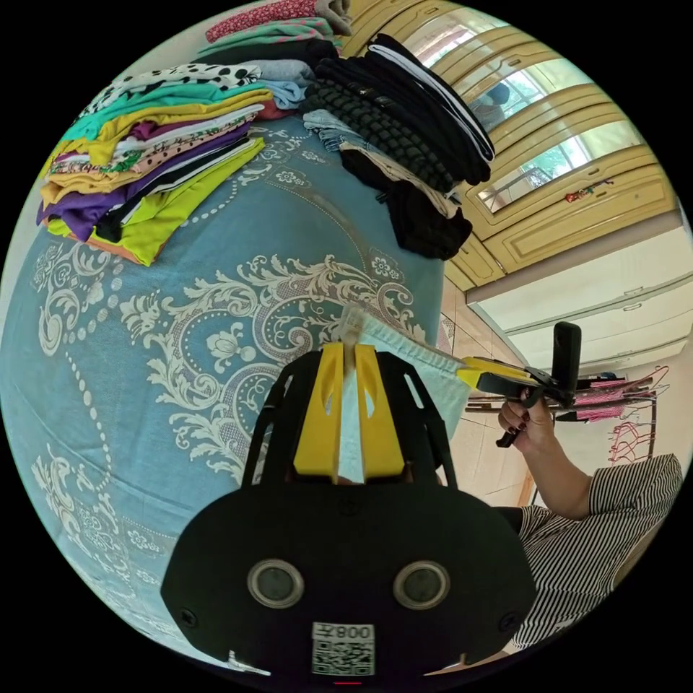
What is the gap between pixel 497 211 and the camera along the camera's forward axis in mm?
790

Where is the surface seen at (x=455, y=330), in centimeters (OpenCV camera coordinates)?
(77.4, -16.5, 135.4)

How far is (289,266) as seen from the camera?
27.2cm

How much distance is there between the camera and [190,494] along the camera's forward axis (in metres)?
0.167

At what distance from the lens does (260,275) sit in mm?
251

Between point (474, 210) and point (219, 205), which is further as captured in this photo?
point (474, 210)

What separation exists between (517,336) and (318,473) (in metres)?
2.274

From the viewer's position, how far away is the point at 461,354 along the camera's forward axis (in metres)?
1.350

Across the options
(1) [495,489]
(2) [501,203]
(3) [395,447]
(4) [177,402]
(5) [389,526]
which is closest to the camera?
(5) [389,526]

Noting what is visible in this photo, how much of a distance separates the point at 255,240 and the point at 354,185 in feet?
0.917

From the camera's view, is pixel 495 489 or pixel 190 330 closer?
pixel 190 330

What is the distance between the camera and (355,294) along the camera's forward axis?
315mm

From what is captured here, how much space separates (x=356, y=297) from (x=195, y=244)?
0.845 ft

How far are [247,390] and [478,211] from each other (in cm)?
132.1

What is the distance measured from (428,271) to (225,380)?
0.427 meters

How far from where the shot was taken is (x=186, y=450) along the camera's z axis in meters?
0.178

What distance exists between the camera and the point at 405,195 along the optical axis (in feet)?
1.171

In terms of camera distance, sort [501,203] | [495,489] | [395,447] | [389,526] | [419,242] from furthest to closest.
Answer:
1. [495,489]
2. [501,203]
3. [419,242]
4. [395,447]
5. [389,526]

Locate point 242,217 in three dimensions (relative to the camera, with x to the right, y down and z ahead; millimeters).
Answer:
(-165, -210, 246)

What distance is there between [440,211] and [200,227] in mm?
500

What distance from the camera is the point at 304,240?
0.288 metres

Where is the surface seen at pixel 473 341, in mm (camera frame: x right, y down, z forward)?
(1017, -103, 1475)
